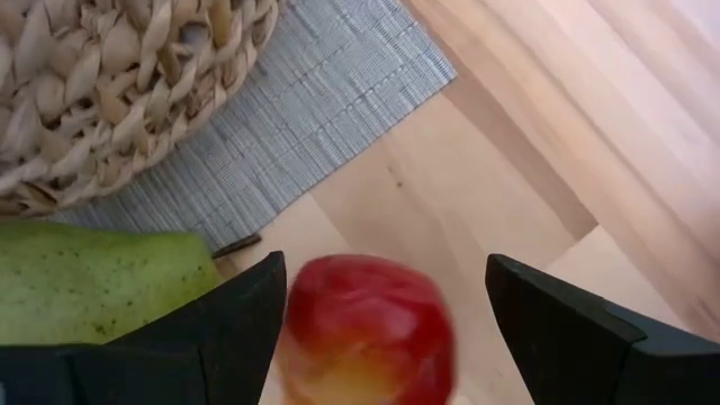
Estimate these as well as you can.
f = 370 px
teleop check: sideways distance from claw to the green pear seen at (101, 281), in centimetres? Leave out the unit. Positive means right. -9.2
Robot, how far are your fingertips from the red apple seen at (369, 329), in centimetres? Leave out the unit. 1.9
